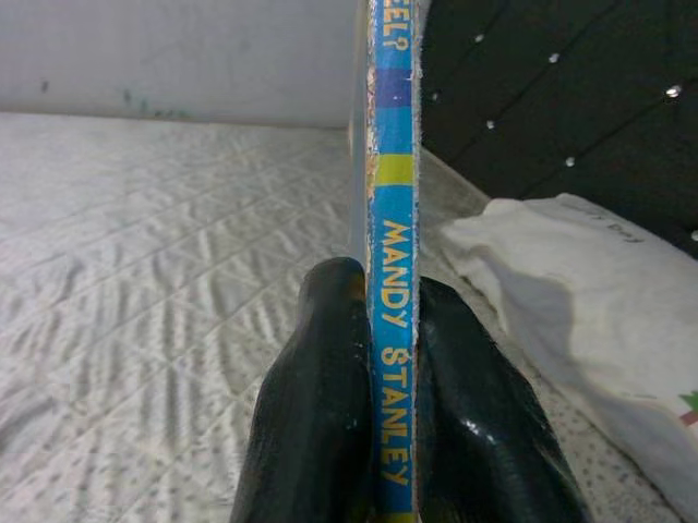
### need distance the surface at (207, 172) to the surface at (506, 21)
Roughly 781 millimetres.

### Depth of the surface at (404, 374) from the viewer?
Roughly 67 millimetres.

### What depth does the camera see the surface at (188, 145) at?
Roughly 1092 millimetres.

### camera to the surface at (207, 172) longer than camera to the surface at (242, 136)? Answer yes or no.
No.

